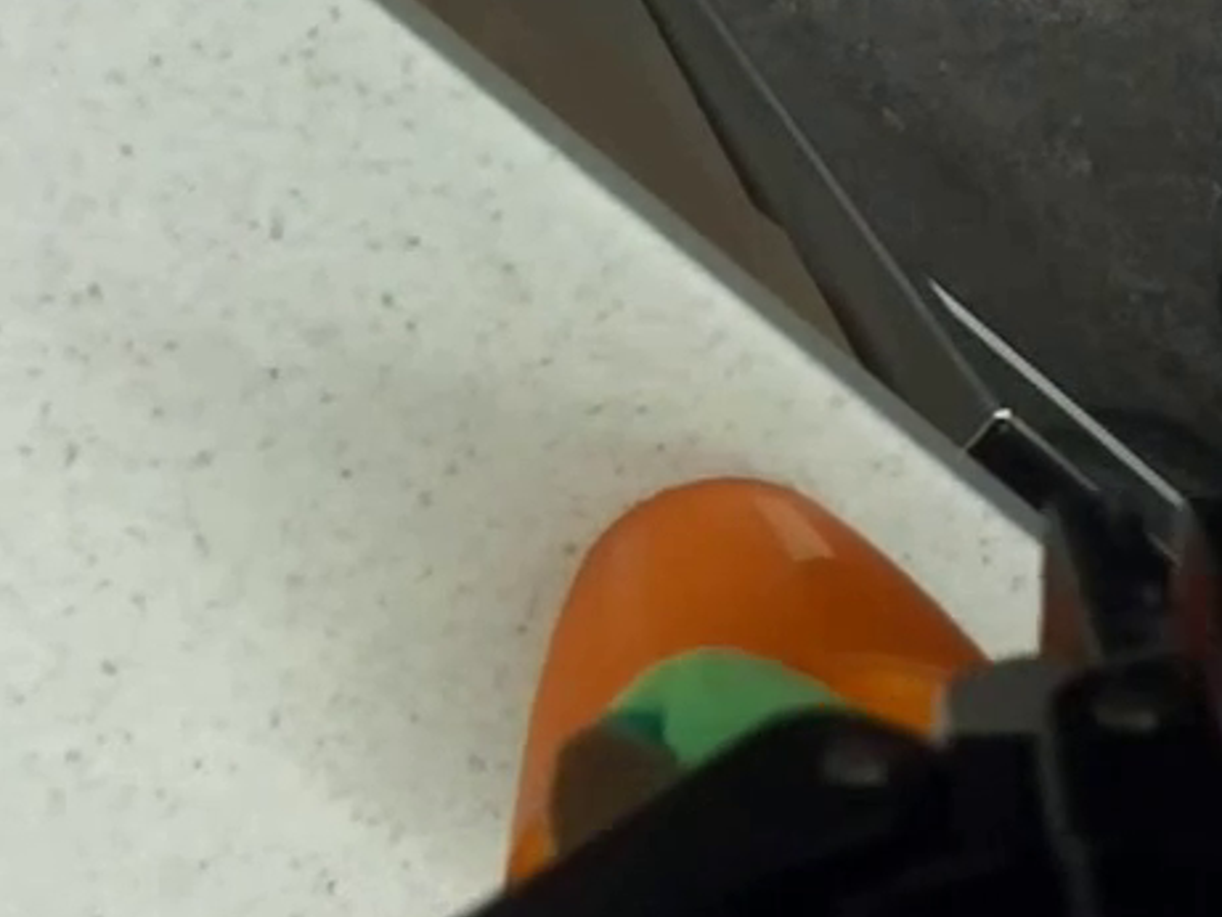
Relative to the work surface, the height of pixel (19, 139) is 0 mm.
